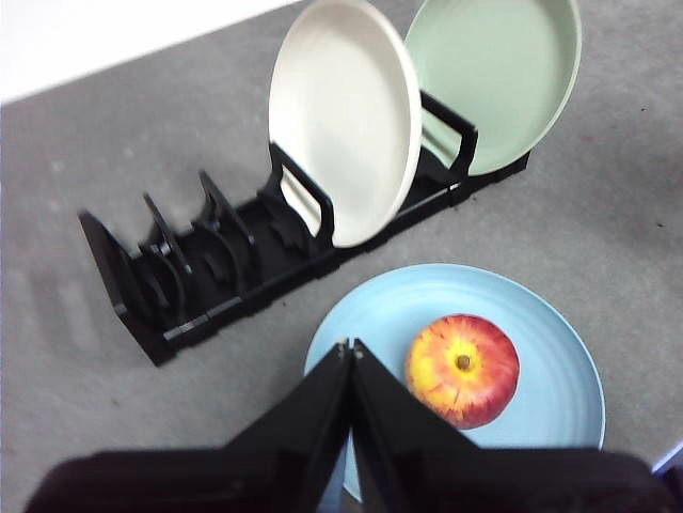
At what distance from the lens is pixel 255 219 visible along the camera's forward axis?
47.4cm

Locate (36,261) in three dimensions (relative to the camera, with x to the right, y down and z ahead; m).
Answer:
(-0.302, 0.004, 0.471)

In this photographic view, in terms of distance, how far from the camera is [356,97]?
40.9cm

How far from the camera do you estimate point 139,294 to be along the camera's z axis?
0.383 meters

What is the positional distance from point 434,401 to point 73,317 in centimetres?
32.1

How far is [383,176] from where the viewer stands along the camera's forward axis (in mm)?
388

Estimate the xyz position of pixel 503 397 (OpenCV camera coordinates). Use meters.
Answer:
(0.093, 0.085, 0.295)

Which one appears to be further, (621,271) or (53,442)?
(621,271)

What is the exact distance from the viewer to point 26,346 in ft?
1.336

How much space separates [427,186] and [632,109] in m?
0.281

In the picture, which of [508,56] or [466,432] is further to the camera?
[508,56]

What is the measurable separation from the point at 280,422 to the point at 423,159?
16.99 inches

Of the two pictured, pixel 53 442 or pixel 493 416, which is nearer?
pixel 493 416

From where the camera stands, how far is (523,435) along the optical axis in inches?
12.81

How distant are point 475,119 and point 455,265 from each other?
0.539 feet

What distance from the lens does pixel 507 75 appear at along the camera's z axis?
454mm

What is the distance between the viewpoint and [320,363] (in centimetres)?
11.3

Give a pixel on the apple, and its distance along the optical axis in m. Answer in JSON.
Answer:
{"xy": [462, 369], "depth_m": 0.300}
